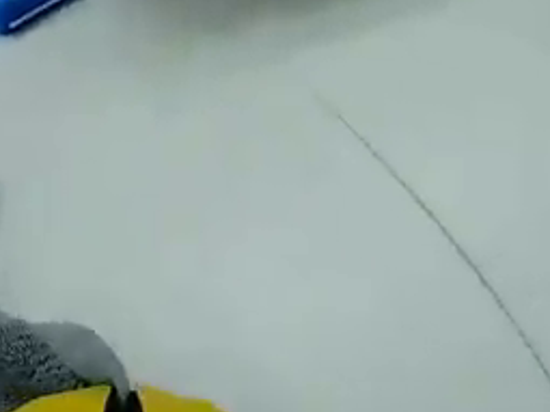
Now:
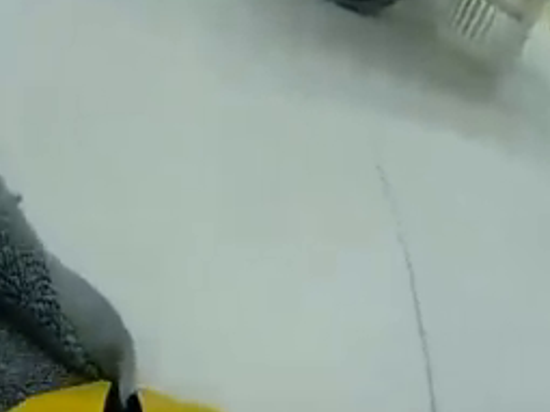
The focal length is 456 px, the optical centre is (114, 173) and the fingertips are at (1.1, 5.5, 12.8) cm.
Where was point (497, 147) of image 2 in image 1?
[422, 14]
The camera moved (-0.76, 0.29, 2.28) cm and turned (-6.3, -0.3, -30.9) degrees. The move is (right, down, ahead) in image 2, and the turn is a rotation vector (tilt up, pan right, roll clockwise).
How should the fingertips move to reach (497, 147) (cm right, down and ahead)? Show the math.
Same point in image 1: (422, 14)
Lens distortion: too large to triangulate
Depth: about 22.0 cm
Right of the camera: about 25.1 cm
Down from the camera: about -1.7 cm
Offset = (right, down, depth) - fingertips = (25.1, -1.7, 22.0) - (1.1, 5.5, 12.8) = (24.0, -7.2, 9.2) cm
If I closed now, would that point be between the fingertips? no
